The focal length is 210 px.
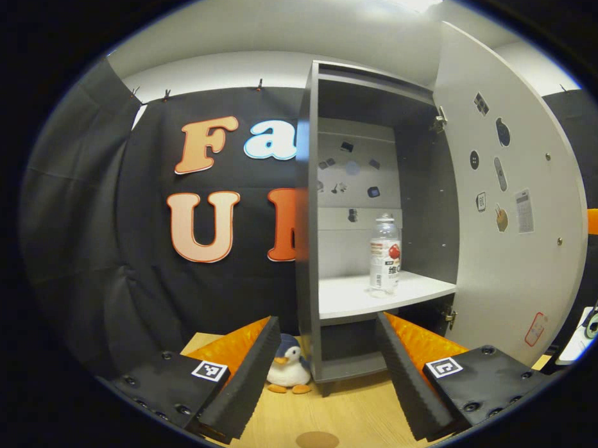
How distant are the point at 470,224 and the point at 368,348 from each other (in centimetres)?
43.7

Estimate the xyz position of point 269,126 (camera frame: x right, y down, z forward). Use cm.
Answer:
(-14.1, -49.0, 81.4)

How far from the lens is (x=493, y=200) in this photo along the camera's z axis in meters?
0.27

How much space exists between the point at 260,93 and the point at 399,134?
0.71 metres

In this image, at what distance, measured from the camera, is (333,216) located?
61.4 cm

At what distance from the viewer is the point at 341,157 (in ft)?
2.12

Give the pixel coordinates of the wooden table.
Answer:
(357, 414)

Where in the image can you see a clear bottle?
[384, 254]

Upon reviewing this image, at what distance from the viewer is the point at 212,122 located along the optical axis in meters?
0.78

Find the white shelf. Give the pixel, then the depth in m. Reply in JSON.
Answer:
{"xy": [351, 298], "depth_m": 0.388}

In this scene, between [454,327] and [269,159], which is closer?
[454,327]

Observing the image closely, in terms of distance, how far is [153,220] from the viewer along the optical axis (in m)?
0.73

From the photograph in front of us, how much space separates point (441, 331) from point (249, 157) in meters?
0.95

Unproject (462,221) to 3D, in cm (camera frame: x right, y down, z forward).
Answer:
(36.9, -0.7, 35.9)

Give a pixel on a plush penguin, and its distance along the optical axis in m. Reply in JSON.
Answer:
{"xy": [288, 371], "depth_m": 0.385}

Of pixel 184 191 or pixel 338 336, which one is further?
pixel 184 191

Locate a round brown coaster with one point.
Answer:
[317, 441]

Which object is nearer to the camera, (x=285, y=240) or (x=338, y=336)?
(x=338, y=336)

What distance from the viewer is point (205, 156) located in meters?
0.77

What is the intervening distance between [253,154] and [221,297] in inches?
26.17

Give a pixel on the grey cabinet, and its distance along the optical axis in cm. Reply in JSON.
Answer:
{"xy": [309, 203], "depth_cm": 33.2}

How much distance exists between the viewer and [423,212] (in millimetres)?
523

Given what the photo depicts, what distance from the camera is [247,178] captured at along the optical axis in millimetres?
779
